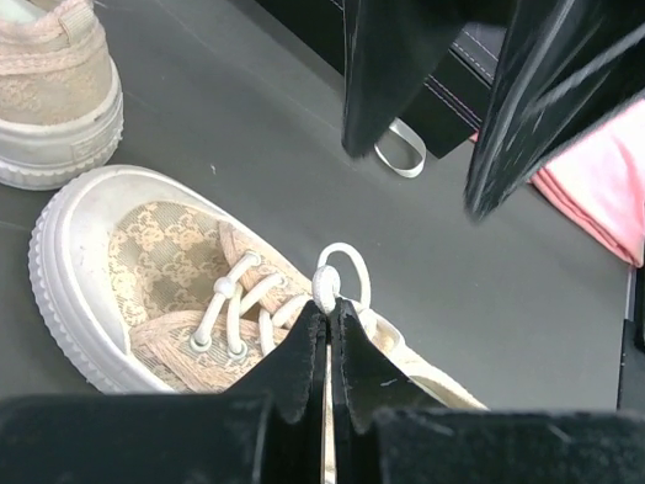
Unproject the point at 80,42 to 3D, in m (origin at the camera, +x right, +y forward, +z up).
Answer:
(-0.098, 0.195, 0.080)

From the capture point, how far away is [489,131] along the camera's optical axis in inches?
5.70

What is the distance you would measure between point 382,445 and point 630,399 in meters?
0.471

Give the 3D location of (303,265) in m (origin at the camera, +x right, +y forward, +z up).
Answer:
(-0.012, 0.300, -0.015)

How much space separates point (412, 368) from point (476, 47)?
239 mm

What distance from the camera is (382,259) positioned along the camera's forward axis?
33.2 centimetres

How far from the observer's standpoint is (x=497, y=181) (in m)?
0.154

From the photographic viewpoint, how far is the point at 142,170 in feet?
0.724

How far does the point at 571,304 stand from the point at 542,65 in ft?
1.098

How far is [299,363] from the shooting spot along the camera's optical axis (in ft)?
0.309

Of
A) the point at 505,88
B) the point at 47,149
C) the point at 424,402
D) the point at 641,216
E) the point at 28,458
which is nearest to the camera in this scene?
the point at 28,458

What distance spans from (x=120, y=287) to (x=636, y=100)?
0.651 feet

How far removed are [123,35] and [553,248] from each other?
1.247 feet

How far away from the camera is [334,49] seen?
0.366 meters

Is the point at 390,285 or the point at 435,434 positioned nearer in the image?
the point at 435,434

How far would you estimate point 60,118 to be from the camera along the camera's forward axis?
20.9cm

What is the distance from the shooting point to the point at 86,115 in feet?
0.717

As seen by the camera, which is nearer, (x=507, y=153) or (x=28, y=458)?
(x=28, y=458)

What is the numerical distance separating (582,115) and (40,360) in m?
0.240

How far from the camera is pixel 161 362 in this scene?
0.197 m

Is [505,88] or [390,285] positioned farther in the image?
[390,285]

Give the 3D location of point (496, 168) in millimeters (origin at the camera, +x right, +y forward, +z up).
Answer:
(54, 150, 23)

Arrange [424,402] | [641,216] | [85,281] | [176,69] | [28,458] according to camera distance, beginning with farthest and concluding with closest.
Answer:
[641,216]
[176,69]
[85,281]
[424,402]
[28,458]
